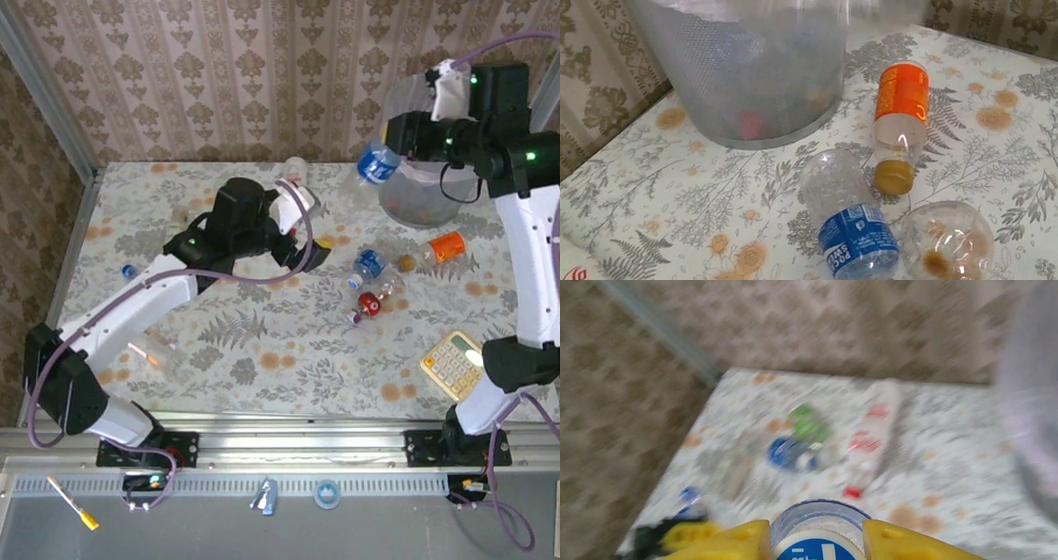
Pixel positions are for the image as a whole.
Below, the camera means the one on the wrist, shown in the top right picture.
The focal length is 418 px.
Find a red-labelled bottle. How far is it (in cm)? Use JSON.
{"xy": [953, 279], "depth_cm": 34.6}
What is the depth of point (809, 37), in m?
0.404
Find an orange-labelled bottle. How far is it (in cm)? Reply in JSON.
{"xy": [900, 119], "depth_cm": 44.1}
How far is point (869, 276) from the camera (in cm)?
35.2
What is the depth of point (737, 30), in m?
0.358
